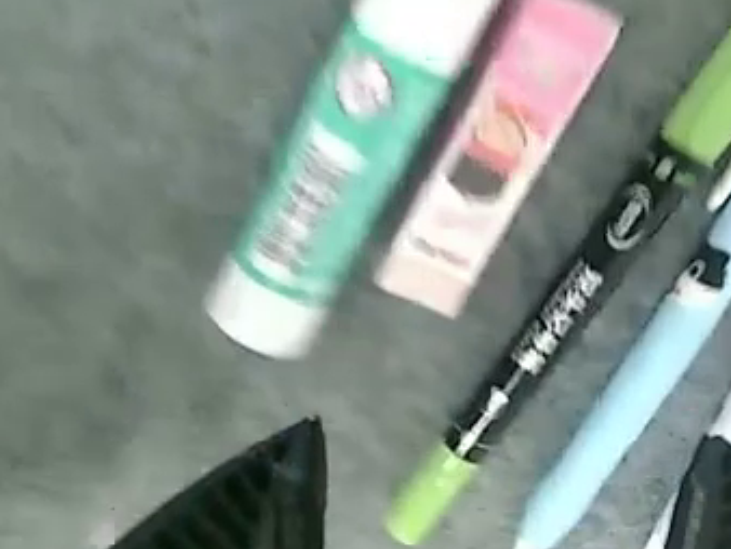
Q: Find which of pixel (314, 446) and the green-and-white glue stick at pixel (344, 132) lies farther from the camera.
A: green-and-white glue stick at pixel (344, 132)
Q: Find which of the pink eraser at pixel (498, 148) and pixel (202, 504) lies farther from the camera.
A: pink eraser at pixel (498, 148)
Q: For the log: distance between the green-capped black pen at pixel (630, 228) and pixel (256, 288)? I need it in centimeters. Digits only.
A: 7.0
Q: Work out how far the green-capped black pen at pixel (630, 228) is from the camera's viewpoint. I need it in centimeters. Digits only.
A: 17.9
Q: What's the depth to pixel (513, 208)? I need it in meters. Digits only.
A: 0.168
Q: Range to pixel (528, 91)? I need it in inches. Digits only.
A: 6.3
